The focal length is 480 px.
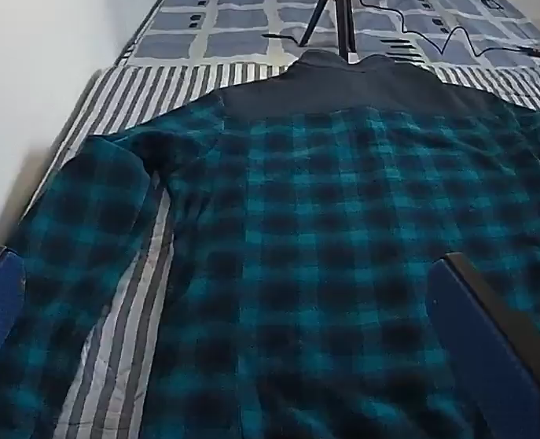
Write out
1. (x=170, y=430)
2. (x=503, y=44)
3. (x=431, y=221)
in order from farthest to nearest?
(x=503, y=44)
(x=431, y=221)
(x=170, y=430)

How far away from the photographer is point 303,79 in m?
0.787

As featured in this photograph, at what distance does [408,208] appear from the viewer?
580mm

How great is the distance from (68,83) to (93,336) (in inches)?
18.69

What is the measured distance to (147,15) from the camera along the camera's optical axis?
44.76 inches

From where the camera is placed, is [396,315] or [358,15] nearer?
[396,315]

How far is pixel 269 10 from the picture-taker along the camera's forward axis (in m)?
1.101

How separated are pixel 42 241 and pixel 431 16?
106.6cm

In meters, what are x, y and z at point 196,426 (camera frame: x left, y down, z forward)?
(0.057, 0.181, 0.387)

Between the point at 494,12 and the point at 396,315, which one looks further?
the point at 494,12

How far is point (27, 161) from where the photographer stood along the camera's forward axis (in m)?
0.624

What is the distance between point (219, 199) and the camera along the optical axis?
58.7 cm

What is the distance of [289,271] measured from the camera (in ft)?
1.660

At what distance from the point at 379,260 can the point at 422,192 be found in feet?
0.454

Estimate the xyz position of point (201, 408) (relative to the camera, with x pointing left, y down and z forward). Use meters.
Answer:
(0.055, 0.167, 0.396)

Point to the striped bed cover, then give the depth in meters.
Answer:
(109, 327), 0.463 meters

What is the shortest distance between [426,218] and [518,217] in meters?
0.128

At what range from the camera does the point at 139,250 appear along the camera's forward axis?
1.763ft
